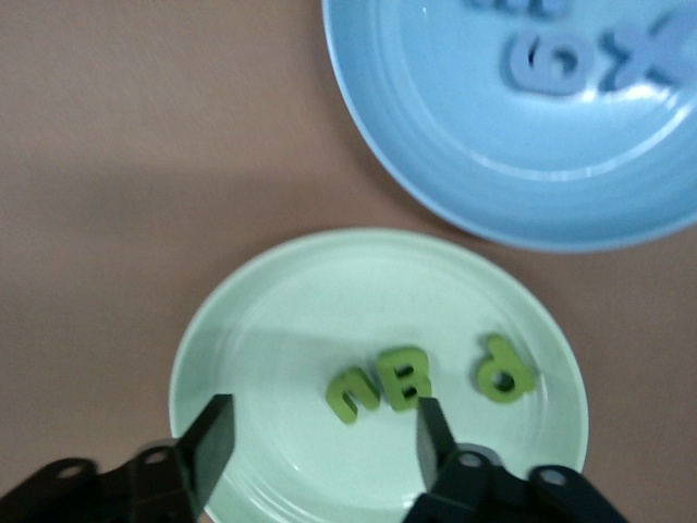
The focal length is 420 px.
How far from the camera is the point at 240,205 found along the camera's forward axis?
20.6 centimetres

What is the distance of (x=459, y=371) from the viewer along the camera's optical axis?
0.689ft

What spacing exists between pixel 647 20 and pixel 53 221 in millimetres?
286

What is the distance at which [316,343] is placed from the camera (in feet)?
0.705

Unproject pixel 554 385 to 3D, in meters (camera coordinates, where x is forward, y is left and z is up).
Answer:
(0.195, -0.095, -0.055)

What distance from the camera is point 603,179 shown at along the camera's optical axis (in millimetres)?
180

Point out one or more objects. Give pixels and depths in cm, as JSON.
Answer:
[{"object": "n-shape", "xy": [354, 396], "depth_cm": 21.8}, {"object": "pale green plate", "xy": [327, 294], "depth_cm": 20.7}, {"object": "blue plate", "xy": [435, 143], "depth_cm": 18.1}]

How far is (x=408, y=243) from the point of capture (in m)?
0.186

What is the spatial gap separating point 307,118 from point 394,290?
9.0cm

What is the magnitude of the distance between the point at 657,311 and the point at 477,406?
0.096m

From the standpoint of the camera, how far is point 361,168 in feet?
0.645

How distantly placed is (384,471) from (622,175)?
0.186m

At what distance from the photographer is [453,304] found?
0.201 metres

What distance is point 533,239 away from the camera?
173 mm

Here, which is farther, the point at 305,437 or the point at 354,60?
the point at 305,437

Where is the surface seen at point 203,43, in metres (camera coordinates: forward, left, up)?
(0.190, 0.068, 0.101)

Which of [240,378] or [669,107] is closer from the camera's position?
[669,107]

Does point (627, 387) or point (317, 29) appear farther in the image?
point (627, 387)
